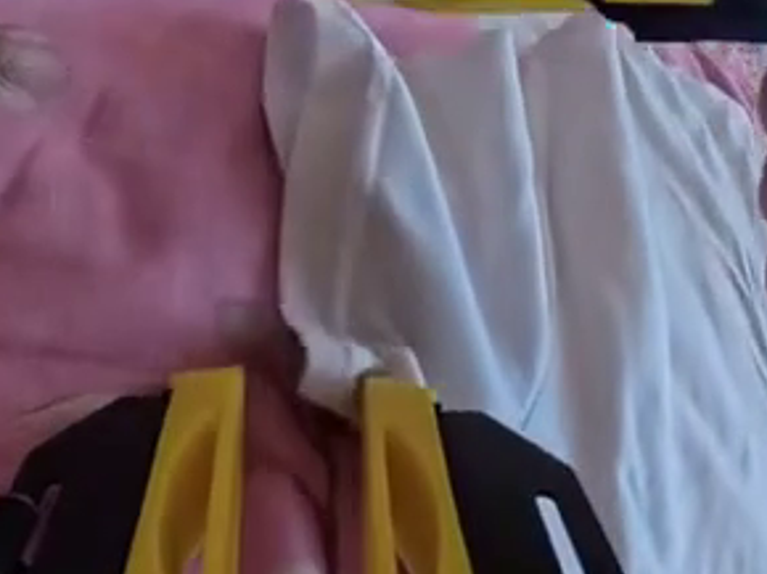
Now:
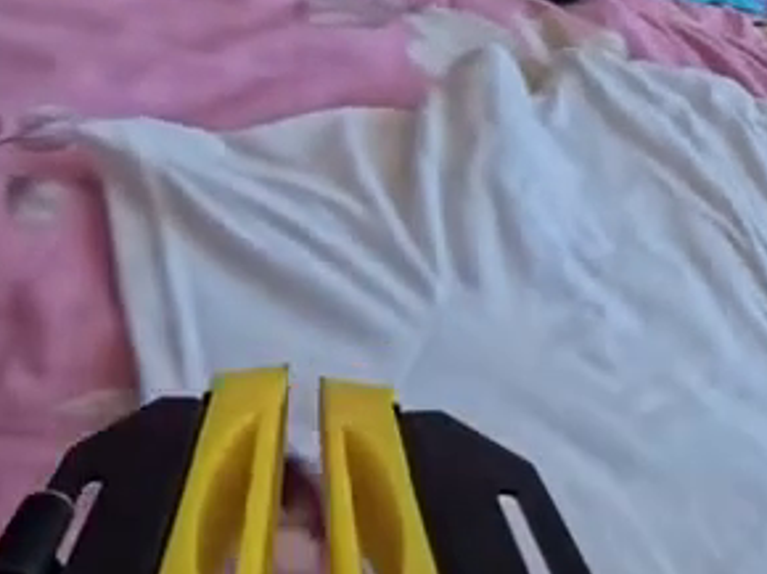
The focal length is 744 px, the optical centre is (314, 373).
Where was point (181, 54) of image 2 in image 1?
out of view
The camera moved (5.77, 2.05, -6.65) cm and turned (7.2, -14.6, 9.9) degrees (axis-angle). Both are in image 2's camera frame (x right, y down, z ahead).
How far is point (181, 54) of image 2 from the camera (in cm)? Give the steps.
Match in image 1: out of view, so can't triangulate
Depth by eye ≈ 29.9 cm
